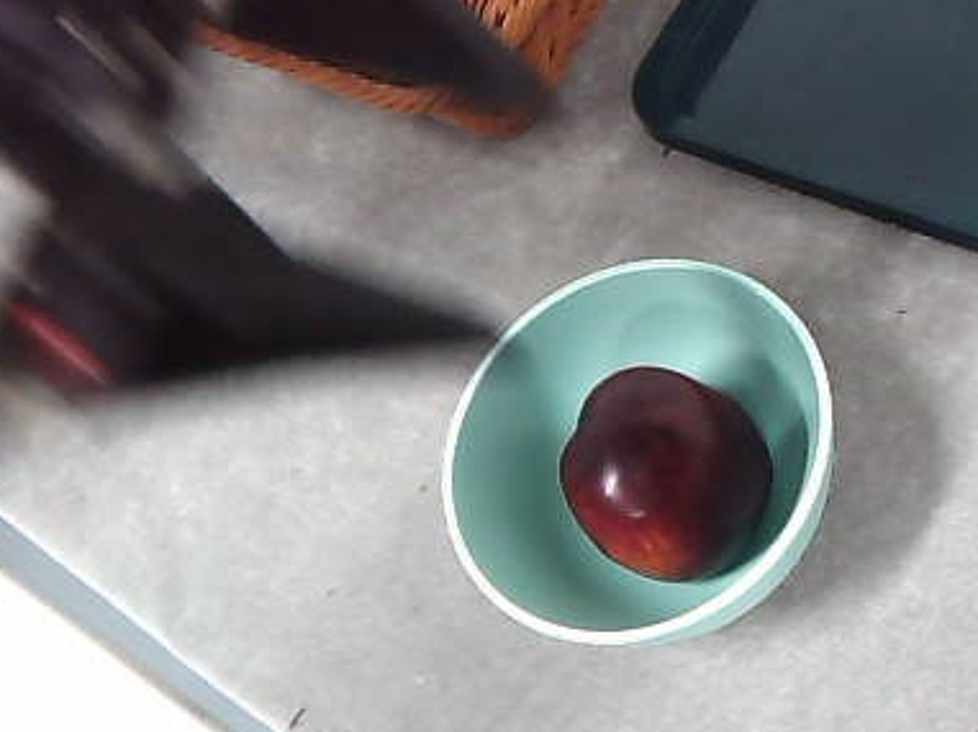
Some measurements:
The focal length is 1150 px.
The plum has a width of 6.3 centimetres.
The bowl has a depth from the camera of 37.9 centimetres.
